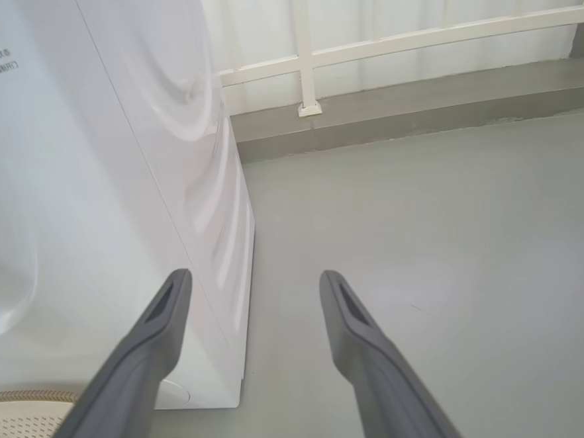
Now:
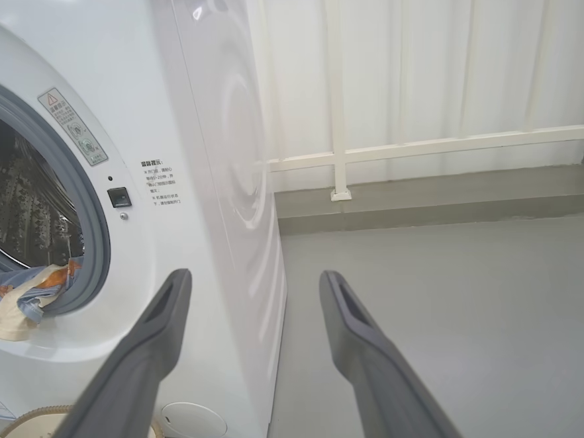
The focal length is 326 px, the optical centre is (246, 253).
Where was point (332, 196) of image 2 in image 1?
[300, 112]
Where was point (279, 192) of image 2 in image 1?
[238, 114]
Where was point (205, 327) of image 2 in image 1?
[127, 281]
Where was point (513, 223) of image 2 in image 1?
[501, 127]
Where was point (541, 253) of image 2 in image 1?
[534, 156]
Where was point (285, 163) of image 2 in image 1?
[241, 74]
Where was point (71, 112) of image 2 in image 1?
out of view
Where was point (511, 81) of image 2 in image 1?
out of view
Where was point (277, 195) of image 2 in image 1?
[234, 117]
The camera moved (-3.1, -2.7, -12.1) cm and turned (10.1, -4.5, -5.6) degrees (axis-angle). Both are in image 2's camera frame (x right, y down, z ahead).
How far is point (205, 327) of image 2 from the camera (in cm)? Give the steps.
Same point in image 1: (127, 281)
Lens distortion: small
Without the rotation = (127, 281) rotated by (-10.1, 4.5, 5.6) degrees = (147, 328)
Shift in x = 147 − 205 = -58 px
Pixels from centre = 147 − 246 = -99 px
Depth = (focal length × move right − pixels from centre × move ahead) / shift = (326 × (-3.1) − (-99) × (-12.1)) / (-58) = (-1010.6 − 1197.9) / (-58) = -2208.5 / (-58) = 38.1 cm
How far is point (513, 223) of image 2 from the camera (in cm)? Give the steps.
Same point in image 1: (501, 127)
Lens distortion: small
Without the rotation = (501, 127) rotated by (-10.1, 4.5, 5.6) degrees = (541, 210)
Shift in x = 541 − 513 = 28 px
Pixels from centre = 541 − 246 = 295 px
Depth = (focal length × move right − pixels from centre × move ahead) / shift = (326 × (-3.1) − 295 × (-12.1)) / 28 = (-1010.6 − (-3569.5)) / 28 = 2558.9 / 28 = 91.4 cm
